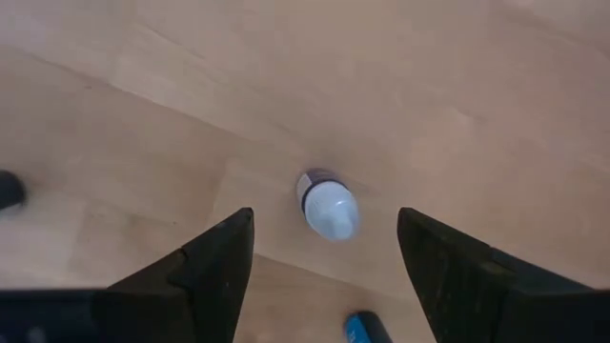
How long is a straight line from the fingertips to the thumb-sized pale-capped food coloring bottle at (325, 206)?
0.01 m
